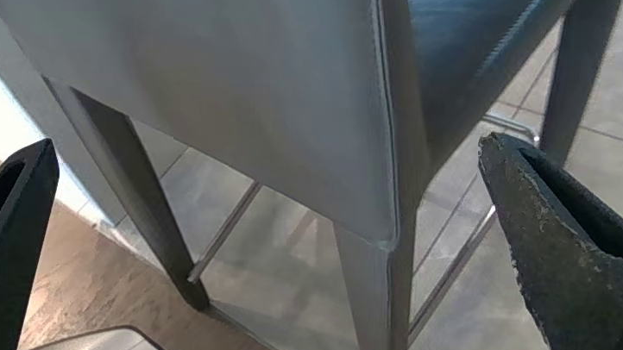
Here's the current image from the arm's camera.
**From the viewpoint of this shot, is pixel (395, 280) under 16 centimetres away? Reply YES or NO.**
NO

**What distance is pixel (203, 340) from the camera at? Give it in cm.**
approximately 86.1 centimetres

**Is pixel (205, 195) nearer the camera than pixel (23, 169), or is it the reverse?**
pixel (23, 169)

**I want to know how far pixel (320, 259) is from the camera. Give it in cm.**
approximately 92.4 centimetres

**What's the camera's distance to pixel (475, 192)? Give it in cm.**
approximately 96.9 centimetres

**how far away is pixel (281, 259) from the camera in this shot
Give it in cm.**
approximately 93.4 centimetres

